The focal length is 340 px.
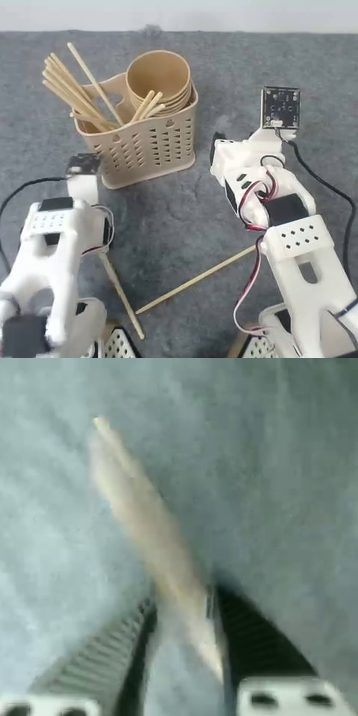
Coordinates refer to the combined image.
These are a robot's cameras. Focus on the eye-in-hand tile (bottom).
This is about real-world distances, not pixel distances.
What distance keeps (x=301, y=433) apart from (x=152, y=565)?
6.5 centimetres

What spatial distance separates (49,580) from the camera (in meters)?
0.124

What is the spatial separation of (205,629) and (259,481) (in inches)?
2.35

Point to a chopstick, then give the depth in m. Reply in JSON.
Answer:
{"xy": [140, 522], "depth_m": 0.114}

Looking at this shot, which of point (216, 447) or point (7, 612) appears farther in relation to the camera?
point (7, 612)

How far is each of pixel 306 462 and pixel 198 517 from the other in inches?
1.50

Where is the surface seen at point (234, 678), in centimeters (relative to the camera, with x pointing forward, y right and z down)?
(7.9, 1.3, 3.4)

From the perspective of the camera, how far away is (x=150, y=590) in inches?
4.88

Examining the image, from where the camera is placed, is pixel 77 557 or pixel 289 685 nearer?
pixel 289 685

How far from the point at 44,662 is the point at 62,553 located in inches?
1.97

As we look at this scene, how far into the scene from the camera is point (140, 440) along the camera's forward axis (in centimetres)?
10.4

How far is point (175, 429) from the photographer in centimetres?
10.2

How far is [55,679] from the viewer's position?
8.2cm

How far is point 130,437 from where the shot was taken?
10.4cm

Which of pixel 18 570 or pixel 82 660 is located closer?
pixel 82 660

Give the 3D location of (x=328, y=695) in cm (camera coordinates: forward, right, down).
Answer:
(7.3, 3.3, 3.5)

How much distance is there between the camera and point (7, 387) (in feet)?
0.329

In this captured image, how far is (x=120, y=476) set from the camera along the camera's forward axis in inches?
4.27
